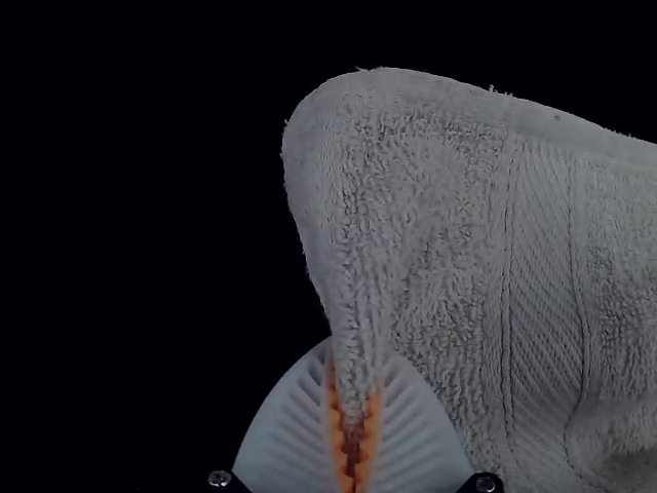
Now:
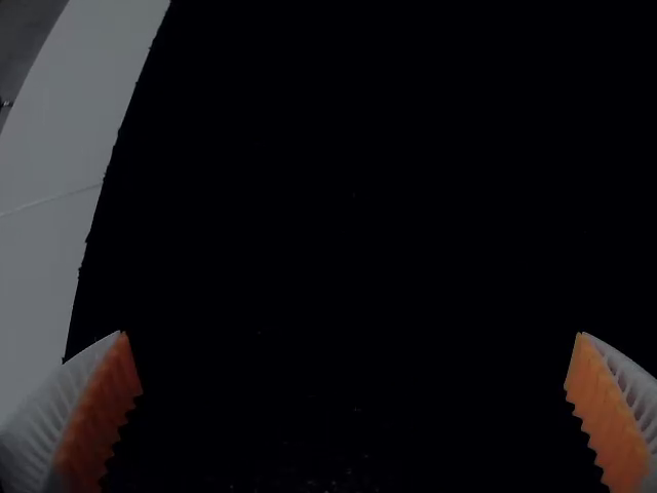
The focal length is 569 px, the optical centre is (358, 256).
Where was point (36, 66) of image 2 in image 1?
out of view
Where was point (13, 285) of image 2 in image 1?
out of view
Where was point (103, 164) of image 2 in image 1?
out of view
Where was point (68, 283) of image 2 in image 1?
out of view
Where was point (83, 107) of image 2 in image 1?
out of view
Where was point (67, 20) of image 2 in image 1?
out of view
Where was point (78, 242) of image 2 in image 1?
out of view
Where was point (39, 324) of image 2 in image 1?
out of view
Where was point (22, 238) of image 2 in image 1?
out of view
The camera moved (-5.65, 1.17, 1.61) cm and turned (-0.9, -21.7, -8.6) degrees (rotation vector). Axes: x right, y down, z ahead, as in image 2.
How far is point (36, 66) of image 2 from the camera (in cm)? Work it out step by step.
Same point in image 1: out of view, so can't triangulate
Depth ≈ 45.5 cm
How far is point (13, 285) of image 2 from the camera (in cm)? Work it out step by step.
Same point in image 1: out of view, so can't triangulate
Depth ≈ 31.5 cm
